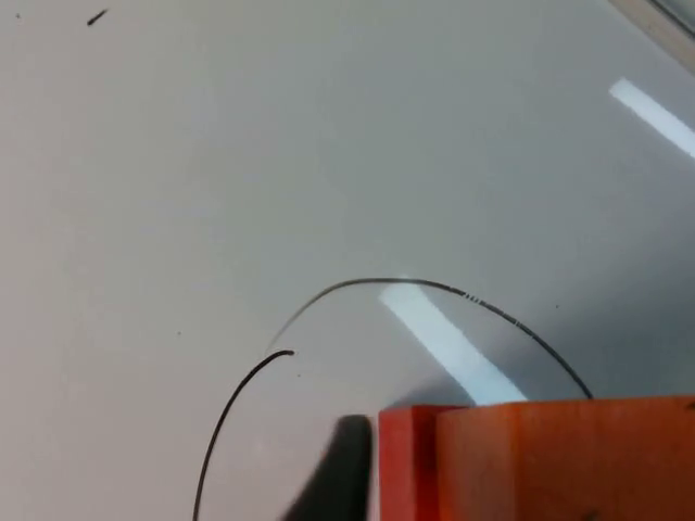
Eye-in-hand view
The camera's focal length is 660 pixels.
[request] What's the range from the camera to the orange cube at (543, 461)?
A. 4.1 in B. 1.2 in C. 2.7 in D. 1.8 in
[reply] A
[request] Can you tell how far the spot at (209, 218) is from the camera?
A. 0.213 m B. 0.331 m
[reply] A
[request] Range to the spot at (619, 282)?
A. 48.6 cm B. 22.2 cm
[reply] B
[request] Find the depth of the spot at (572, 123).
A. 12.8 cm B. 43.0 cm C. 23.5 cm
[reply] C
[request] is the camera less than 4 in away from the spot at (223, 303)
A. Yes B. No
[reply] B
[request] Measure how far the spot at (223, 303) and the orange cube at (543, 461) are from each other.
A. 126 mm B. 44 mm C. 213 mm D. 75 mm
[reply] A
